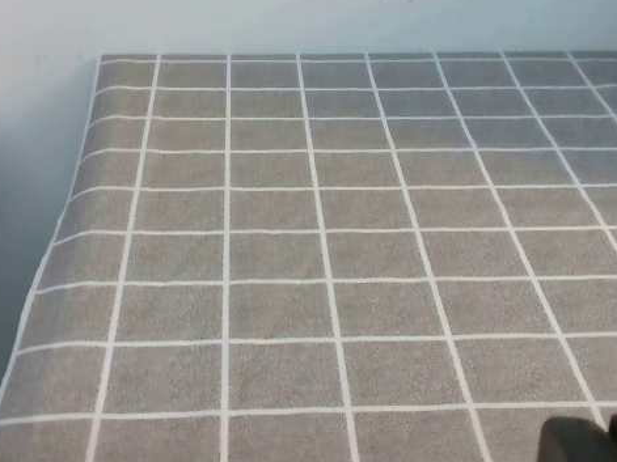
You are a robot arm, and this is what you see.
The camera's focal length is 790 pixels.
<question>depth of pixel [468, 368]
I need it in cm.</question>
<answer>34.4 cm</answer>
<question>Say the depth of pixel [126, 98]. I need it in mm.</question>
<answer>535 mm</answer>
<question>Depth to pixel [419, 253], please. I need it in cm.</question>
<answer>41.0 cm</answer>
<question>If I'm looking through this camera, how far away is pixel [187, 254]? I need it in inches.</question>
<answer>15.9 in</answer>
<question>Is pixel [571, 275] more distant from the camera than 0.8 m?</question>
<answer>nope</answer>
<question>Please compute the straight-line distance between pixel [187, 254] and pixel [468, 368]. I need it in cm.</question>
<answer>15.2 cm</answer>
